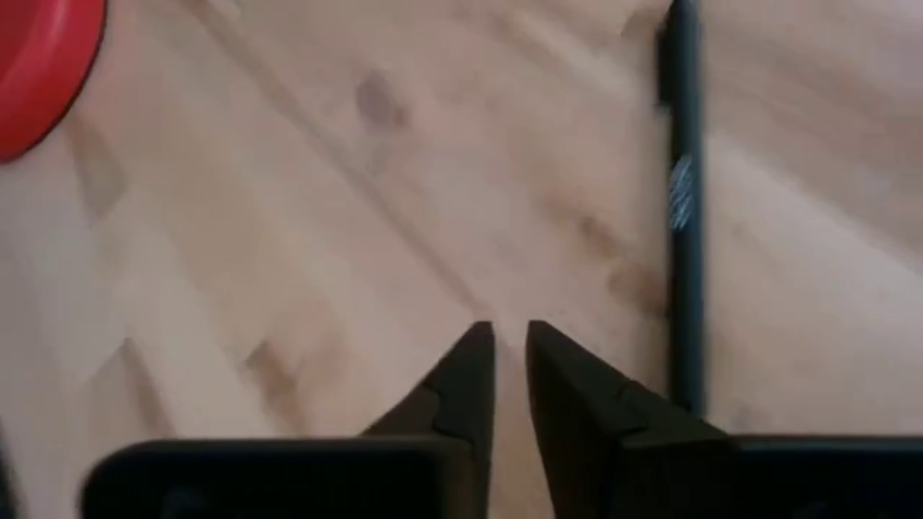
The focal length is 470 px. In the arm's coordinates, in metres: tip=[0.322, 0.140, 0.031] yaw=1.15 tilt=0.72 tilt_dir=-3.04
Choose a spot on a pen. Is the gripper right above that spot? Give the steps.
Pen: pixel (678, 202)
Where the gripper would land: (556, 348)
Offset right in the image ~ 0.038 m
Offset up in the image ~ 0.041 m
Image right, in the arm's axes = (cos(yaw), sin(yaw)) = (cos(1.15), sin(1.15)) = (0.408, 0.913)
Image up, in the arm's axes = (-sin(yaw), cos(yaw)) = (-0.913, 0.408)
Move = offset right * image right + offset up * image up = 0.038 * (0.408, 0.913) + 0.041 * (-0.913, 0.408) = (-0.022, 0.051) m
Goal = tip + move = (0.322, 0.140) + (-0.022, 0.051) = (0.300, 0.191) m
Length of the move = sqrt((-0.022)**2 + 0.051**2) = 0.056 m
Lined up (within 0.02 m)? 0.056 >= 0.02, so no
